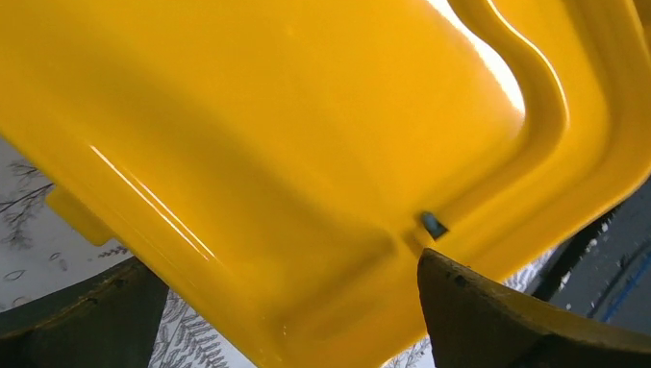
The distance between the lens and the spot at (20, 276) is 17.3 centimeters.
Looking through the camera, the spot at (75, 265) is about 18.1 centimeters away.
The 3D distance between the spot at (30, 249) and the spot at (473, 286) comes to 18.2 centimeters.
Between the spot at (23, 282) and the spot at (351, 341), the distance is 14.8 centimeters.
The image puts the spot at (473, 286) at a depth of 10.6 centimeters.
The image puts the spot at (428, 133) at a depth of 14.9 centimeters.
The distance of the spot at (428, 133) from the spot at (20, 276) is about 18.4 centimeters.
